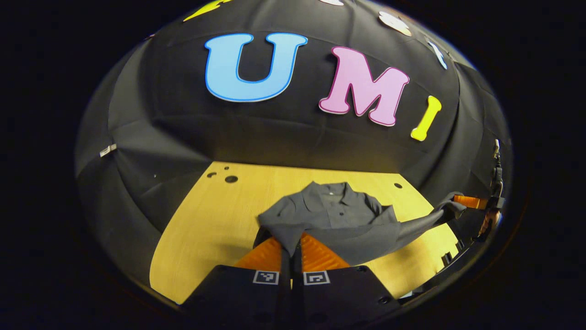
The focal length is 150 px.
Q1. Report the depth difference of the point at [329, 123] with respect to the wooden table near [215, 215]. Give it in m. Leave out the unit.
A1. 0.101

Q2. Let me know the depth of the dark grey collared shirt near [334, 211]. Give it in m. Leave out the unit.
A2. 0.476

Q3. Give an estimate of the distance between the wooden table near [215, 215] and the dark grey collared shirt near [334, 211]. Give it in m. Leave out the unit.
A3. 0.395

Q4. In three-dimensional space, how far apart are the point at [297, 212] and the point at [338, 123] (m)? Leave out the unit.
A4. 0.381

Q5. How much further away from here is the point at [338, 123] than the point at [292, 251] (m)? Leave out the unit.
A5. 0.389

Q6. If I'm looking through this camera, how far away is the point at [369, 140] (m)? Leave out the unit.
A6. 0.549

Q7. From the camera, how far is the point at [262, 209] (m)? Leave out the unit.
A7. 0.450

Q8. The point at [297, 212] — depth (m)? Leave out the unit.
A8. 0.450

